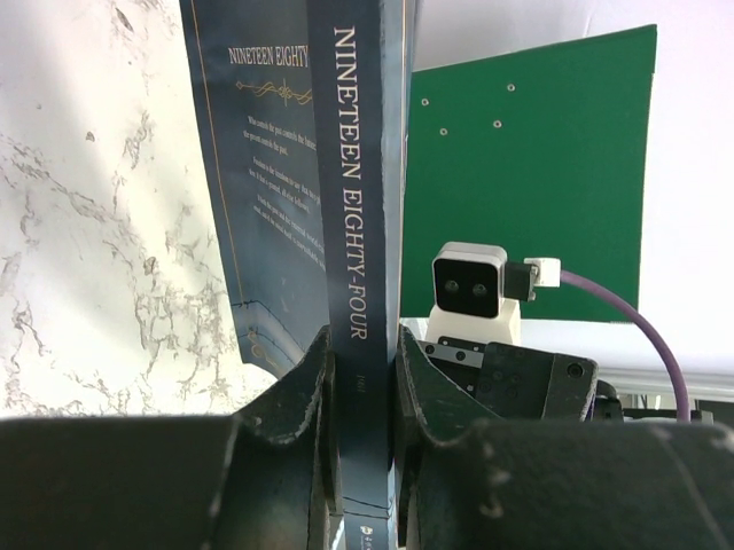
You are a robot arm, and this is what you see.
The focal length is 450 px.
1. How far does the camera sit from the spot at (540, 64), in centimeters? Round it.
about 40 cm
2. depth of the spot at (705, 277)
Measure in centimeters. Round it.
about 61 cm
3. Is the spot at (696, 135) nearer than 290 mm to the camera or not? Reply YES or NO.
NO
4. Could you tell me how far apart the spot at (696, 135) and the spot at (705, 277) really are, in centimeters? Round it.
about 21 cm
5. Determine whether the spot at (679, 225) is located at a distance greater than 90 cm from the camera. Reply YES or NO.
NO
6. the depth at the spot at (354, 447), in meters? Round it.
about 0.12 m
